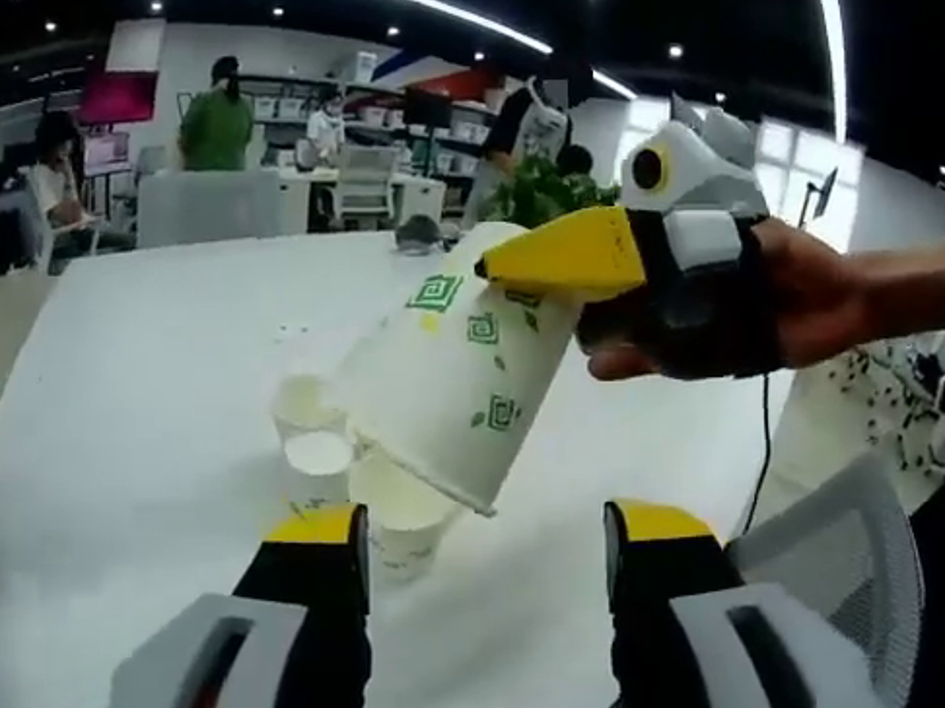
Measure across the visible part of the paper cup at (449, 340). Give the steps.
True size ~ 5.1 cm
Endpoints: (399, 309), (543, 398)
Size in the image = sqrt((543 - 399)**2 + (398 - 309)**2) = 169 px
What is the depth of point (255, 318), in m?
0.599
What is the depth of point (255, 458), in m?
0.340
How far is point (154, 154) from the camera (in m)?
3.054
